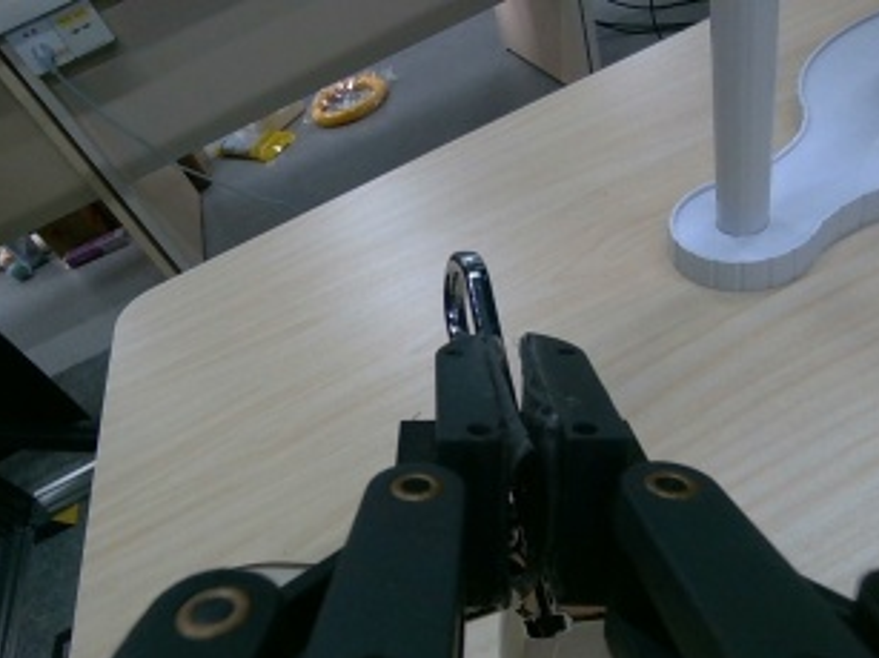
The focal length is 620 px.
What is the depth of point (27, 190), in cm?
139.5
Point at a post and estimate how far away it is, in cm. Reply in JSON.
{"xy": [748, 115], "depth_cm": 21.8}
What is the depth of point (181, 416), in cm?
31.0
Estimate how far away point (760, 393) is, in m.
0.22
